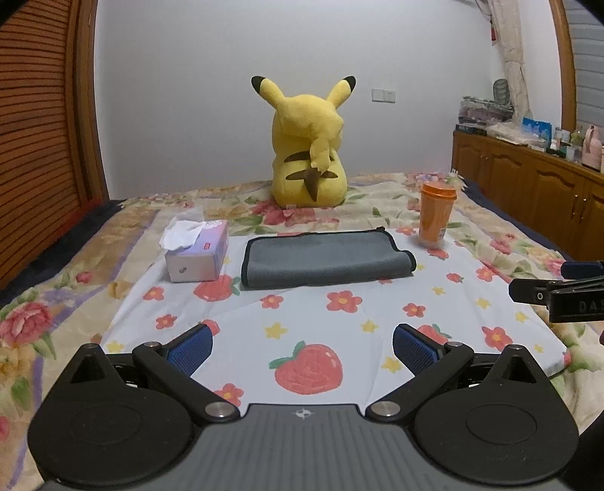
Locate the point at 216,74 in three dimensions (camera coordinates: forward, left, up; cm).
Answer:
(139.4, 54.9, 115.0)

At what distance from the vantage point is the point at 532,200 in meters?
1.122

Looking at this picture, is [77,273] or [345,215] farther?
[345,215]

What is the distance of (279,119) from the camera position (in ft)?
2.428

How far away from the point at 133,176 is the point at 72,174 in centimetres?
109.6

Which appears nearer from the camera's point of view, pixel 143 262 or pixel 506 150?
pixel 143 262

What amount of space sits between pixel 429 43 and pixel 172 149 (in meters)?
1.925

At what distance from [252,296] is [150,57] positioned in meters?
1.826

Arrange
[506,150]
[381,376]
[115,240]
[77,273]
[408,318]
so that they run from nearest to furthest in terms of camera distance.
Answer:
[381,376]
[408,318]
[77,273]
[115,240]
[506,150]

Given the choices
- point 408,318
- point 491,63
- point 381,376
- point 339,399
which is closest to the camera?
point 339,399

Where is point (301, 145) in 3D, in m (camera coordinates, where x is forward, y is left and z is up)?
(0.771, 0.011, 0.336)

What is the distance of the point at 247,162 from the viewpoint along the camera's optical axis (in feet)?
5.593

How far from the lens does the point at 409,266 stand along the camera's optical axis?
0.462 meters

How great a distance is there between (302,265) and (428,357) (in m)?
0.376

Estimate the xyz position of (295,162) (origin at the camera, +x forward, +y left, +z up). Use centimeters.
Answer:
(78.9, 2.8, 29.0)

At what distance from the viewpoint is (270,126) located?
1.614m

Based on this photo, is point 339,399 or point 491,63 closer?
point 339,399

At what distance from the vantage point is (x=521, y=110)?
4.058 ft

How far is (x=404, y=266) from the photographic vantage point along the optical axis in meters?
0.462

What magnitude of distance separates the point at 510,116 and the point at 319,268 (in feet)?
6.428

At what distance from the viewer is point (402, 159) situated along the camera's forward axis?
1.820 metres

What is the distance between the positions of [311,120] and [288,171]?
0.167 metres

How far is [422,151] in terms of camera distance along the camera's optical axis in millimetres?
1800
